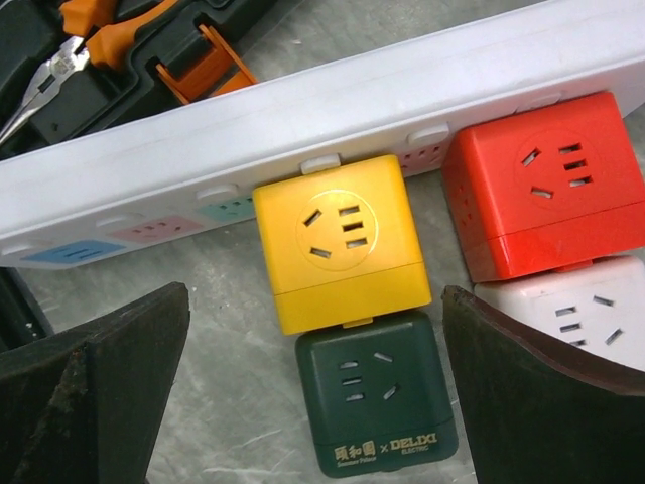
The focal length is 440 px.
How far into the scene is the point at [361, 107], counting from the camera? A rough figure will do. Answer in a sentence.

Along the camera's viewing axis, the point at [361, 107] is 6 inches out.

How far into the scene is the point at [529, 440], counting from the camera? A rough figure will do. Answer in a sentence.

Along the camera's viewing axis, the point at [529, 440] is 3 inches out.

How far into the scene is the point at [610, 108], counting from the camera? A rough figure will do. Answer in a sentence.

Along the camera's viewing axis, the point at [610, 108] is 6 inches out.

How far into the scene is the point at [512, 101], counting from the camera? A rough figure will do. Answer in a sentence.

Along the camera's viewing axis, the point at [512, 101] is 6 inches out.

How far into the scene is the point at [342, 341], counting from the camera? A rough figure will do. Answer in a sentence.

Along the camera's viewing axis, the point at [342, 341] is 7 inches out.

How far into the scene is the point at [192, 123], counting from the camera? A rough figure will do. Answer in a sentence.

Along the camera's viewing axis, the point at [192, 123] is 6 inches out.

